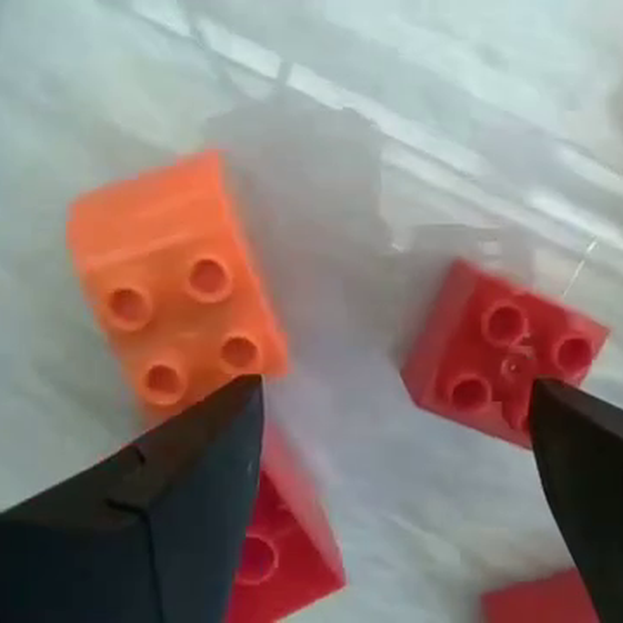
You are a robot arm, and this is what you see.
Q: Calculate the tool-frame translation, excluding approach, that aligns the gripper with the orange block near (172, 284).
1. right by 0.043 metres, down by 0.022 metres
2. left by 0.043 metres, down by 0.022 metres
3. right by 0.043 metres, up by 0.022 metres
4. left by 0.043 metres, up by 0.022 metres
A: 4
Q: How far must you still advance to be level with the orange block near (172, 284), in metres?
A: 0.007 metres.
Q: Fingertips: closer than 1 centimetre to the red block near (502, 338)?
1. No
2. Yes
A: 1
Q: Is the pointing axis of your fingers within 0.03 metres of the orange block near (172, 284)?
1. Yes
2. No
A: 2
